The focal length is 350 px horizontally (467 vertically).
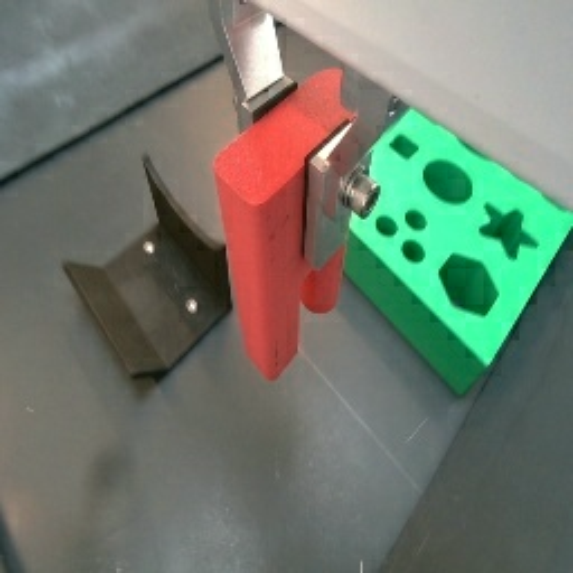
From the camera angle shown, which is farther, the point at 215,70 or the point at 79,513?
the point at 215,70

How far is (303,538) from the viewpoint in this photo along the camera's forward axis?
265 mm

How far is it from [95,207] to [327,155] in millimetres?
376

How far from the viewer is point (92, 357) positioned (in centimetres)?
32.4

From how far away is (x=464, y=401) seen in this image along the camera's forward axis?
0.317 m

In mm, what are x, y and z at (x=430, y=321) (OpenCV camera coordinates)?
(132, 23, 305)

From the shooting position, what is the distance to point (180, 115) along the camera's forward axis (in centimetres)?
48.7

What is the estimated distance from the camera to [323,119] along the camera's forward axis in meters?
0.123

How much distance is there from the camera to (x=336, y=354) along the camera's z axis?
333mm

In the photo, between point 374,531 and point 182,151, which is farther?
point 182,151

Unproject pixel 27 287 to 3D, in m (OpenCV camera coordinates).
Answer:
(-0.258, 0.001, 0.355)

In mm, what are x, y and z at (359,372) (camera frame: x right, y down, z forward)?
(74, 60, 326)

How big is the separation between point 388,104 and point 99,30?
19.81 inches

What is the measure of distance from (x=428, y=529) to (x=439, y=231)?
0.199 metres

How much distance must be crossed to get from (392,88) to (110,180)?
16.84 inches

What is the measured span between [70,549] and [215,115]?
0.407m

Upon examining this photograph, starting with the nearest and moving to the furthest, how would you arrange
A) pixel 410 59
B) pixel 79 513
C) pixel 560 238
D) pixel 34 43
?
pixel 410 59 < pixel 79 513 < pixel 560 238 < pixel 34 43

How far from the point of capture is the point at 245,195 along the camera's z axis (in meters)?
0.111

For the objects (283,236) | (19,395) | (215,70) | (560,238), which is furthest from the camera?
(215,70)

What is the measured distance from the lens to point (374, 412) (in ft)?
1.015

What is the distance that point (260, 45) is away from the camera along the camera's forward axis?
12.4 centimetres

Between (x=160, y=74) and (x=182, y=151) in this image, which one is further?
(x=160, y=74)

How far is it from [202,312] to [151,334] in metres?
0.050
